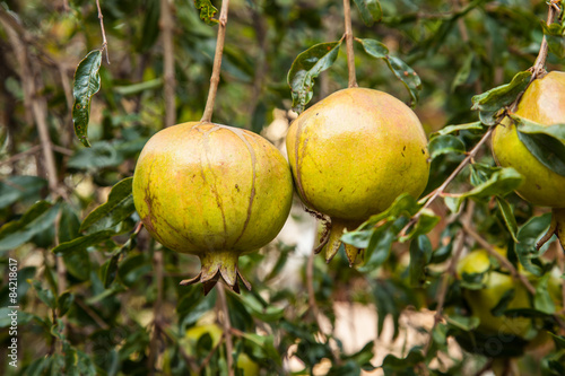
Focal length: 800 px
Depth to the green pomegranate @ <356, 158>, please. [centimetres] 43.6 centimetres
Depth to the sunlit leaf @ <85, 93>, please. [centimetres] 46.4 centimetres
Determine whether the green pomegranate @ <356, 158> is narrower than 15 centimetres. yes
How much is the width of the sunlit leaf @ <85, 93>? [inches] 0.6 inches
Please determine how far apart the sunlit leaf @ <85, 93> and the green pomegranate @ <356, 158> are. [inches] 6.4 inches
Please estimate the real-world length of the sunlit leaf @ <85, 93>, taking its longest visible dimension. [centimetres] 5.3 centimetres
